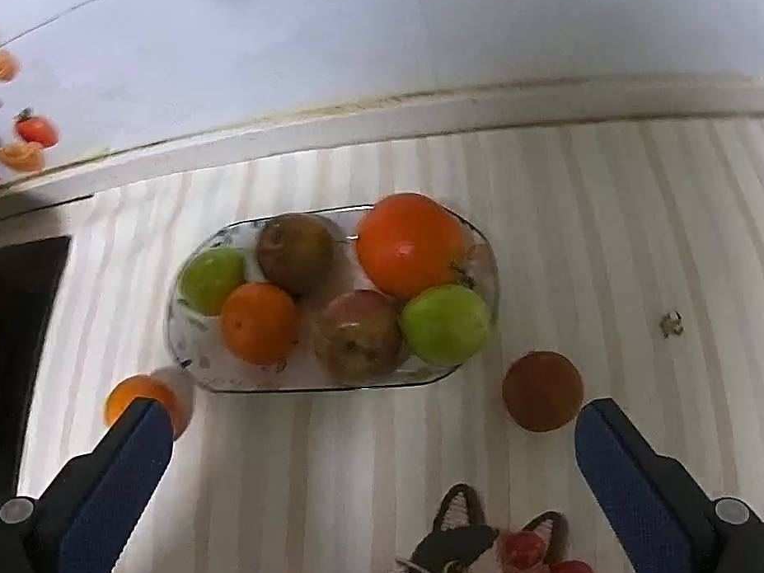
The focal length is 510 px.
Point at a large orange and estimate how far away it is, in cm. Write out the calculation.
Pixel: (409, 240)
Edge pixels: (360, 261), (461, 225)
Apparent size = √((461 − 360)² + (261 − 225)²) = 107 px
Actual size ≈ 7.7 cm
Depth = focal length × actual size ÷ apparent size = 510 × 7.7 ÷ 107 = 36.7 cm
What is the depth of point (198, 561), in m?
0.332
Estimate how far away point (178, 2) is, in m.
0.364
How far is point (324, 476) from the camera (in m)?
0.352
